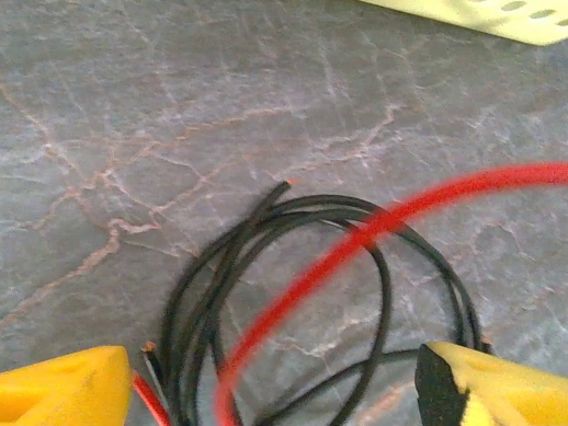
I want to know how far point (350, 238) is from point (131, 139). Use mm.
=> 79
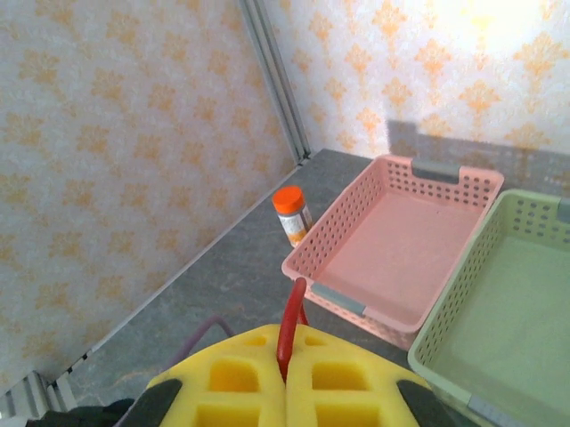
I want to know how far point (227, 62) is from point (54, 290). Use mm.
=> 538
